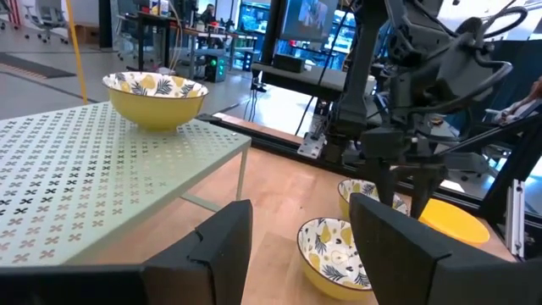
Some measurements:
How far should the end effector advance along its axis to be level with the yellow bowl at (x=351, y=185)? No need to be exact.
Close to 0.36 m.
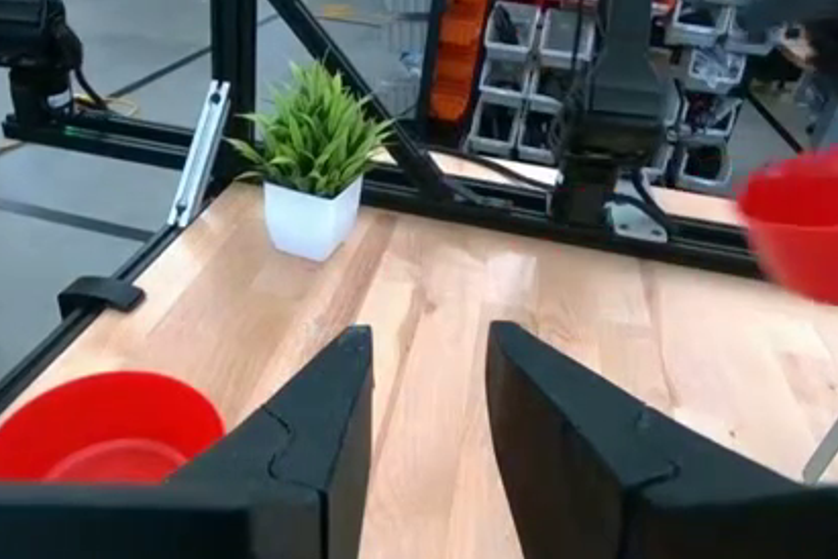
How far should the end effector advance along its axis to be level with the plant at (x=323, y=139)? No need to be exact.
Close to 0.42 m.
